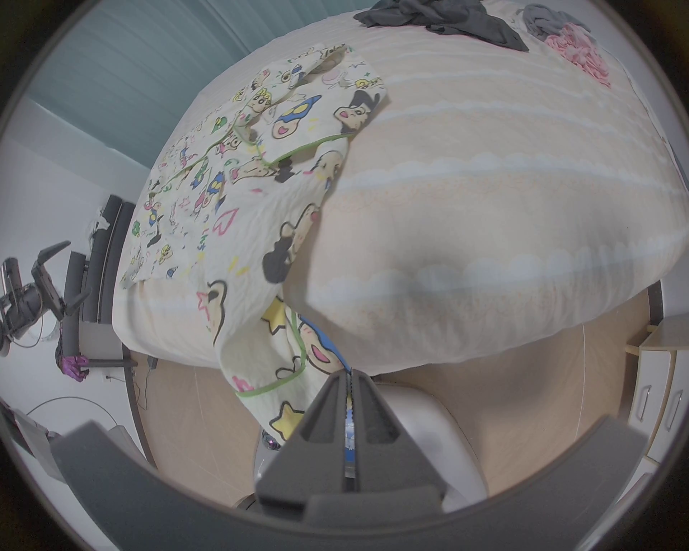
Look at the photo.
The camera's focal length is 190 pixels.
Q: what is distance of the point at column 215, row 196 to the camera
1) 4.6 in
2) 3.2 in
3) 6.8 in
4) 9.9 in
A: 3) 6.8 in
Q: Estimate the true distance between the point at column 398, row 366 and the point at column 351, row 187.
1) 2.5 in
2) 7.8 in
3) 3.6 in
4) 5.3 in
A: 4) 5.3 in
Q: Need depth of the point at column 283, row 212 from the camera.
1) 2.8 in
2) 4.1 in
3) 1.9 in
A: 2) 4.1 in
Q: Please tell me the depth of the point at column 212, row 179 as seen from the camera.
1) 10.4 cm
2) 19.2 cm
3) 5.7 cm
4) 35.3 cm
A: 2) 19.2 cm
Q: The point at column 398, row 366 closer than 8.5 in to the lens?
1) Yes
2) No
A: 1) Yes
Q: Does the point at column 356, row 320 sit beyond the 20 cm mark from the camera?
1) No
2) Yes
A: 1) No
